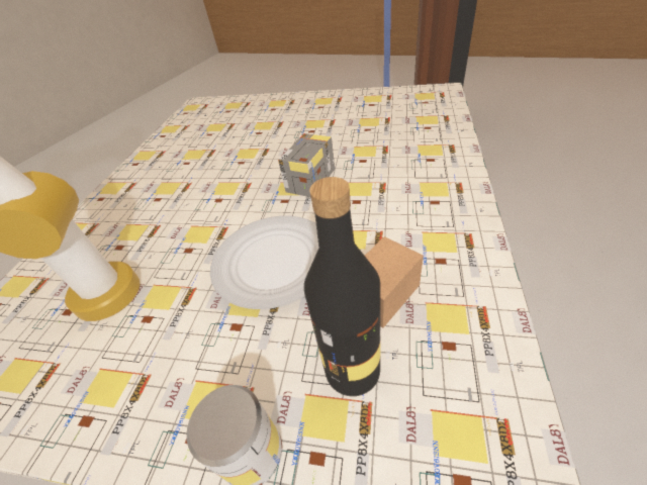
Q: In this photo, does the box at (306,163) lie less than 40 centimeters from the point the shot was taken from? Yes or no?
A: No
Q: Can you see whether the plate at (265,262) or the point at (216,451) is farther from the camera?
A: plate at (265,262)
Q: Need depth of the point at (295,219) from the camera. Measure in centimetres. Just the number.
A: 68.3
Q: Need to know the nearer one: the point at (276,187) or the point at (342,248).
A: point at (342,248)
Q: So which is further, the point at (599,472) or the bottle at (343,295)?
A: point at (599,472)
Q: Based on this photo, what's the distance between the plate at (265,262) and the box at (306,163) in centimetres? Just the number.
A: 22.2
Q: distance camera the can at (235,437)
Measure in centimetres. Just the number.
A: 32.0
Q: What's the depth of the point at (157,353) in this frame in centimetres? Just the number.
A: 52.0
